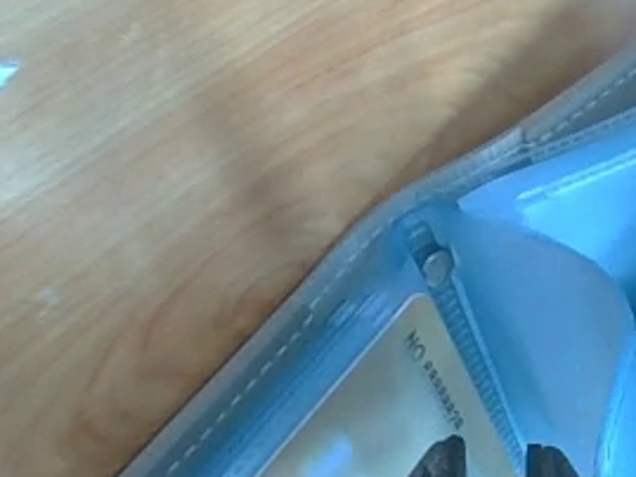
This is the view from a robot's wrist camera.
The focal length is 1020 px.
The distance from the camera to the point at x=67, y=343 is 12.7 cm.
The distance from the camera to the point at x=429, y=100 comes out to 15.7 cm.
Looking at the point at x=485, y=362 and the point at x=209, y=121, the camera sits closer to the point at x=209, y=121.
